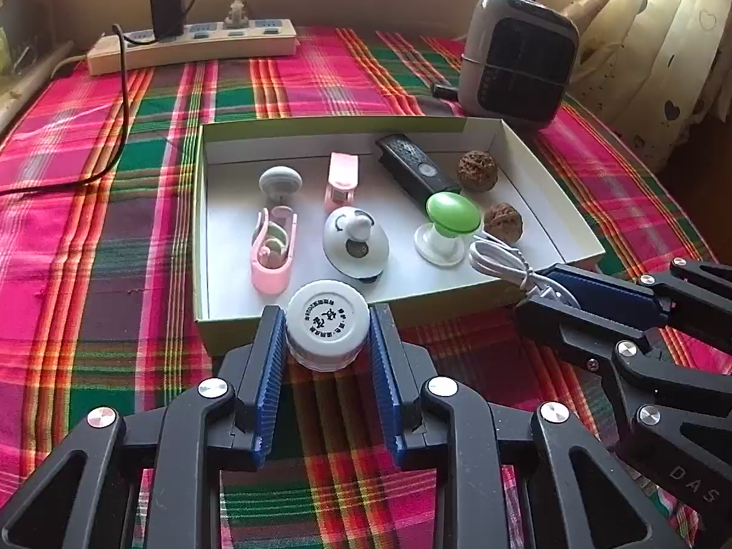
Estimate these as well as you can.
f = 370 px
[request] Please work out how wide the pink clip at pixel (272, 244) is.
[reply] I'd estimate 2.1 centimeters.
